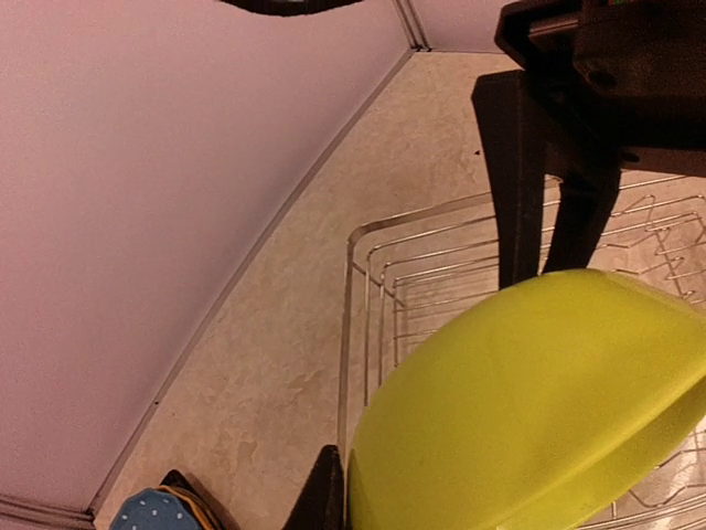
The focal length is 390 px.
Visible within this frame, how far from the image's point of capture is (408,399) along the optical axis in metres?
0.072

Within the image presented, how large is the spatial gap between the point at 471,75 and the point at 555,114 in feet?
2.019

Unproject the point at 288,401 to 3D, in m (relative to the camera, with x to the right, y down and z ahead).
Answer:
(-0.079, 0.162, 0.444)

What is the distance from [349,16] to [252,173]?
359 mm

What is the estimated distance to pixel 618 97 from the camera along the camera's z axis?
0.270 ft

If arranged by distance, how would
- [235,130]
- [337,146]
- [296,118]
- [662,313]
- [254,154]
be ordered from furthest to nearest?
[337,146]
[296,118]
[254,154]
[235,130]
[662,313]

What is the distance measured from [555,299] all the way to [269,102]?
603 mm

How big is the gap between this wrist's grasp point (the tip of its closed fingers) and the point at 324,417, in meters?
0.343

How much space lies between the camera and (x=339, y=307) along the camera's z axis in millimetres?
483

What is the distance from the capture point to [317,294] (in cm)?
51.0

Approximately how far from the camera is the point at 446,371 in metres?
0.069

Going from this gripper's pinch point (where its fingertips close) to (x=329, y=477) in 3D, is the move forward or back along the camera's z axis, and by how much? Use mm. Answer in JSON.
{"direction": "back", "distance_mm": 19}

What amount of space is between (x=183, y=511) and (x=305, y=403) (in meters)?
0.197

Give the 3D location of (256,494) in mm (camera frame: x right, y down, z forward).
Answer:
(-114, 267, 394)

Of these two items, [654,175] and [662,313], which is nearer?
[662,313]

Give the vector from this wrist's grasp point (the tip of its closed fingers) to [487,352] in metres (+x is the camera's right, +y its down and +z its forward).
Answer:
(0.022, -0.035, -0.028)

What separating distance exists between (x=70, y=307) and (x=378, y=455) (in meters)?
0.531

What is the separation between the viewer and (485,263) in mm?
429

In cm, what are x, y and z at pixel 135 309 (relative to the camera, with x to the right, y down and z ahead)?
(-32.1, 6.4, 50.9)

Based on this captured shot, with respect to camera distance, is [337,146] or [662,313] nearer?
[662,313]

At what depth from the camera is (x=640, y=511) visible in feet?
0.748

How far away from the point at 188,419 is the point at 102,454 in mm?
212

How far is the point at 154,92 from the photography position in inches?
17.23

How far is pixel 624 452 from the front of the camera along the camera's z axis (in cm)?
9.7

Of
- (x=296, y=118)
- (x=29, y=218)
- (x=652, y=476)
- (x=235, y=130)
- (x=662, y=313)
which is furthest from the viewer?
(x=296, y=118)

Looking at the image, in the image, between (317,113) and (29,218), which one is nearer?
(29,218)

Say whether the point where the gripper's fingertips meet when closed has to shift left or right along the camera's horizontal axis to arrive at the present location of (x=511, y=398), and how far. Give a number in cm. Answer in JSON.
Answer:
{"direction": "right", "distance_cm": 2.3}
